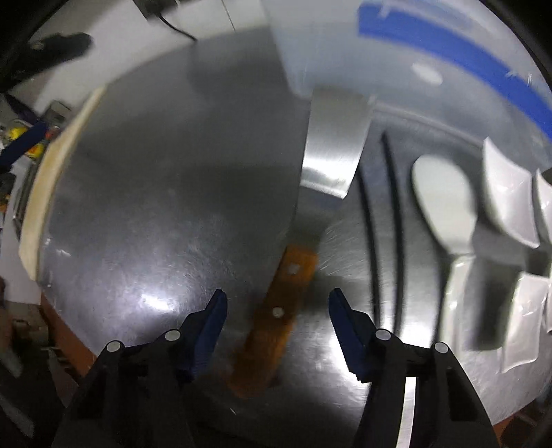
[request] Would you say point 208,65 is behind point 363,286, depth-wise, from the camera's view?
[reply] yes
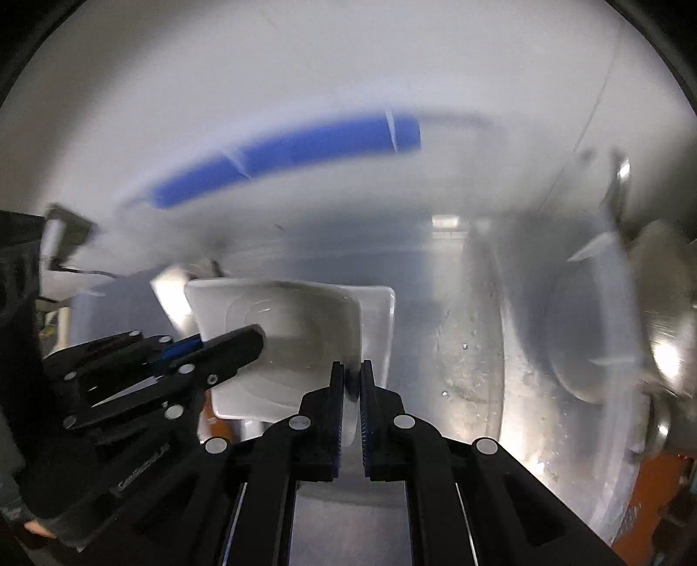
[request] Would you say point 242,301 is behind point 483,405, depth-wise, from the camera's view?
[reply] no
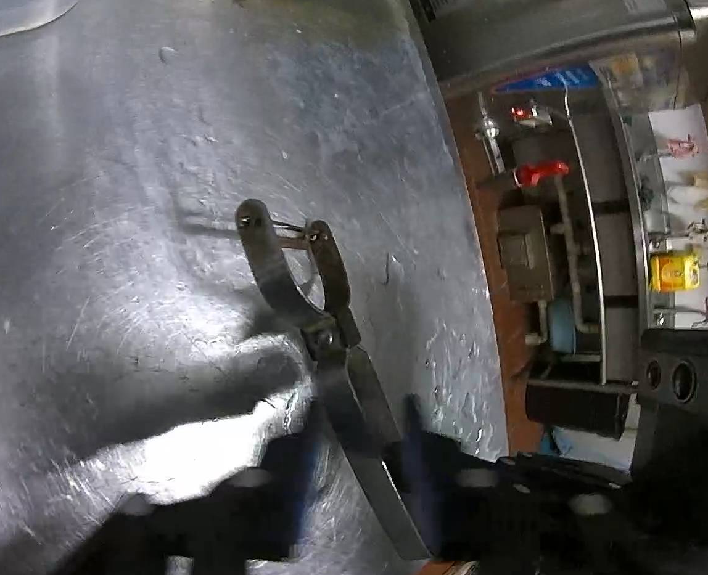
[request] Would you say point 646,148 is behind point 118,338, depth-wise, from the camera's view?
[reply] yes
